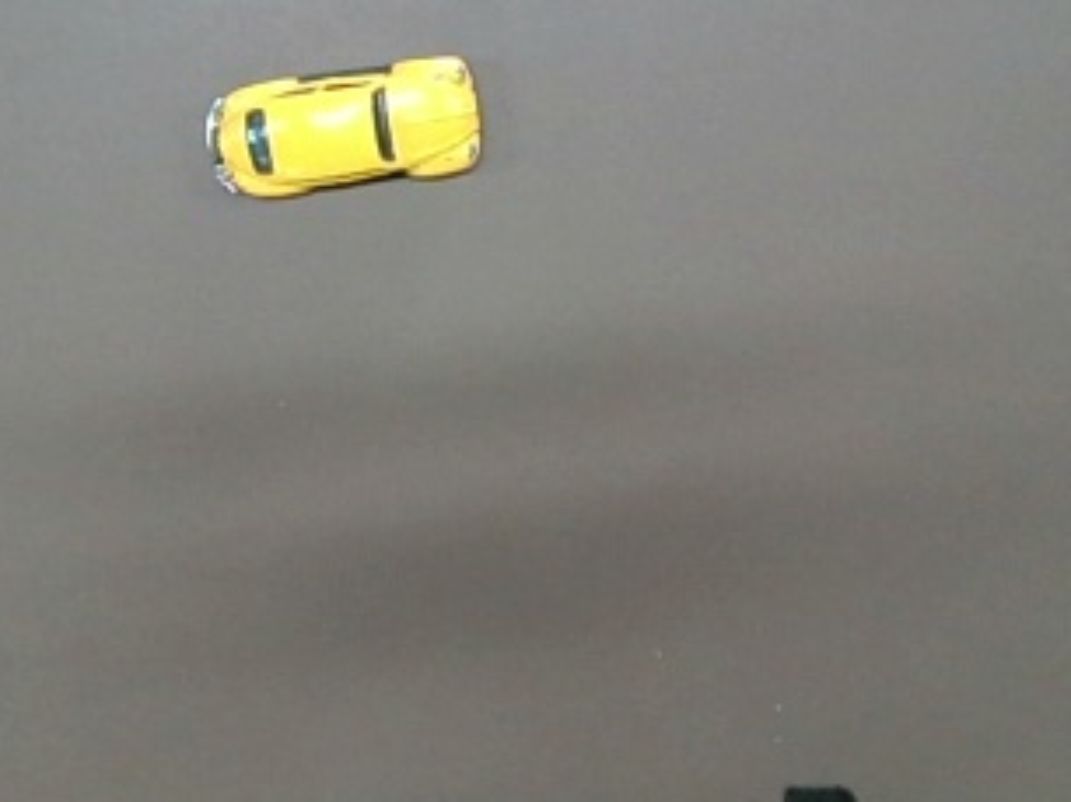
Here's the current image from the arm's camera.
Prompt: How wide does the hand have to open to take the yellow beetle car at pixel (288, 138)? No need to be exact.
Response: about 46 mm

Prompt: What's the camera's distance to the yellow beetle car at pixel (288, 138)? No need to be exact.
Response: about 541 mm

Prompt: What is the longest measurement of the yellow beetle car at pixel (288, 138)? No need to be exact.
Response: about 111 mm

